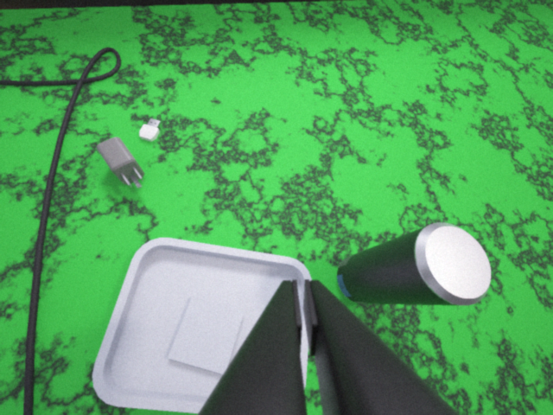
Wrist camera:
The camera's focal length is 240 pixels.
Along the camera's viewing axis, the tile near (206,335) is 22.0 centimetres out.
The nearer to the camera, of the can near (418,270) and the tray near (162,313), is the can.
The plug near (121,161) has a depth from the camera of 23.8 centimetres.
